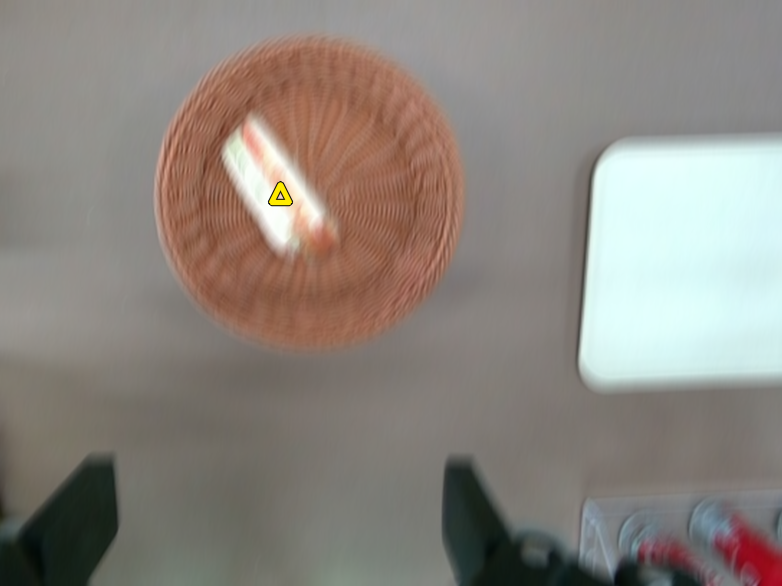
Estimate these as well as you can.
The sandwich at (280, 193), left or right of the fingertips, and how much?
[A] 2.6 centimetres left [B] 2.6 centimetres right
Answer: [A]
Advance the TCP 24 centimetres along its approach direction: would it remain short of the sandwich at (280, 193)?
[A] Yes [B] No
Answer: [A]
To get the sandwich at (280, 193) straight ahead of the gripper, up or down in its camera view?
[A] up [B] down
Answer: [A]
